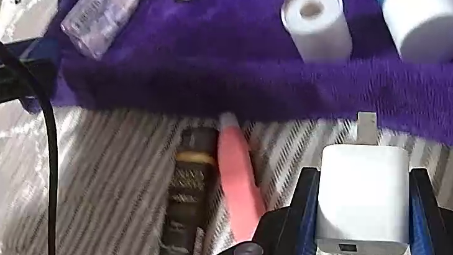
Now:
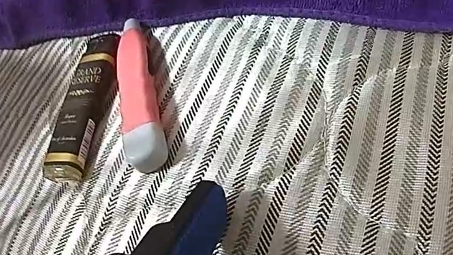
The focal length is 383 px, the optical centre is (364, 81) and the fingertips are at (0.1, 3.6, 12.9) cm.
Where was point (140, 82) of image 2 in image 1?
[246, 189]
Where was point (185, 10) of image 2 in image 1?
[287, 113]
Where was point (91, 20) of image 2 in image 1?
[183, 106]
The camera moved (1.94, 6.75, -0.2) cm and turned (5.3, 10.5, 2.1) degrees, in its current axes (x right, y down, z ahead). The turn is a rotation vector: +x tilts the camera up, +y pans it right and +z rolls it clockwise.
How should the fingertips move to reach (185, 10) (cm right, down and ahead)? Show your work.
In image 1: (287, 113)
Lens distortion: large, but it has little effect on this depth
With the camera's turn undone = (287, 113) rotated by (-5.3, -10.5, -2.1) degrees = (211, 156)
Shift in y = 156 - 10 = 146 px
Pixels from centre = 156 - 81 = 75 px
Depth = (focal length * move down - pixels from centre * move ahead) / shift = (383 * 6.75 - 75 * (-0.2)) / 146 = (2585.25 - (-15)) / 146 = 2600.25 / 146 = 17.8 cm
Right of the camera ~ -9.1 cm
Down from the camera ~ -3.6 cm
Offset = (right, down, depth) - fingertips = (-9.1, -3.6, 17.8) - (0.1, 3.6, 12.9) = (-9.2, -7.2, 4.9) cm
Between the fingers? no
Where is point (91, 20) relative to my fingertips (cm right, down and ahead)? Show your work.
In image 1: (183, 106)
Lens distortion: too large to triangulate
Depth by eye ~ 16.9 cm
Right of the camera ~ -14.9 cm
Down from the camera ~ -3.4 cm
Offset = (right, down, depth) - fingertips = (-14.9, -3.4, 16.9) - (0.1, 3.6, 12.9) = (-15.0, -7.0, 4.0) cm
Between the fingers? no
